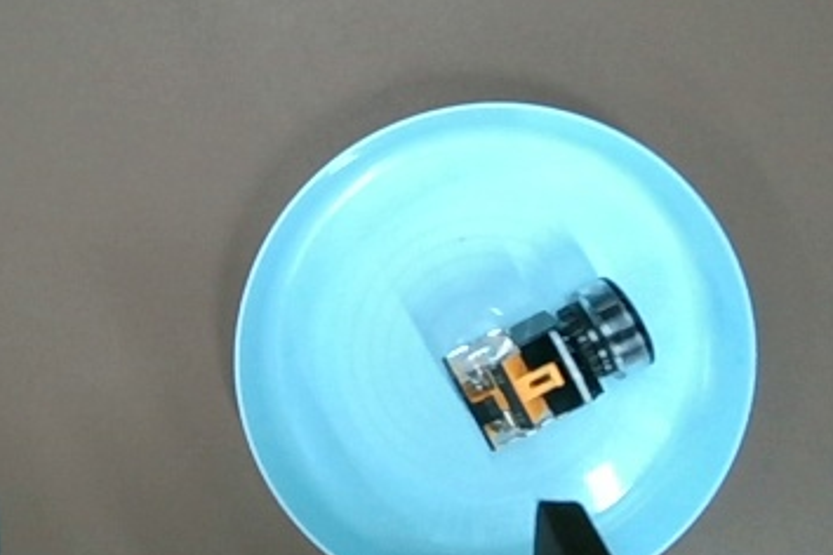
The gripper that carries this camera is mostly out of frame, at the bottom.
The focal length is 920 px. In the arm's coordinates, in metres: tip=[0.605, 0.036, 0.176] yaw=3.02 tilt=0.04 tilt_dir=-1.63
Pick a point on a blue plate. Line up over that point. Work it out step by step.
Blue plate: at (342, 386)
Where the gripper would land: (297, 351)
Offset right in the picture: about 0.016 m
Offset up in the picture: about -0.014 m
Picture right, in the arm's axes = (cos(yaw), sin(yaw)) = (cos(3.02), sin(3.02)) = (-0.993, 0.121)
Picture up, in the arm's axes = (-sin(yaw), cos(yaw)) = (-0.121, -0.993)
Move = offset right * picture right + offset up * picture up = 0.016 * (-0.993, 0.121) + (-0.014) * (-0.121, -0.993) = (-0.014, 0.016) m
Goal = tip + move = (0.605, 0.036) + (-0.014, 0.016) = (0.591, 0.052) m
Distance to move = sqrt((-0.014)^2 + 0.016^2) = 0.021 m
Lined up to begin with (within 0.02 m)? 0.021 >= 0.02, so no
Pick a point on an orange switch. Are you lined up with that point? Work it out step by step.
Orange switch: at (551, 363)
Where the gripper would land: (297, 351)
Offset right in the picture: about 0.087 m
Offset up in the picture: about 0.001 m
Picture right, in the arm's axes = (cos(yaw), sin(yaw)) = (cos(3.02), sin(3.02)) = (-0.993, 0.121)
Picture up, in the arm's axes = (-sin(yaw), cos(yaw)) = (-0.121, -0.993)
Move = offset right * picture right + offset up * picture up = 0.087 * (-0.993, 0.121) + 0.001 * (-0.121, -0.993) = (-0.087, 0.010) m
Goal = tip + move = (0.605, 0.036) + (-0.087, 0.010) = (0.518, 0.046) m
Distance to move = sqrt((-0.087)^2 + 0.010^2) = 0.088 m
Lined up (within 0.02 m)? 0.088 >= 0.02, so no
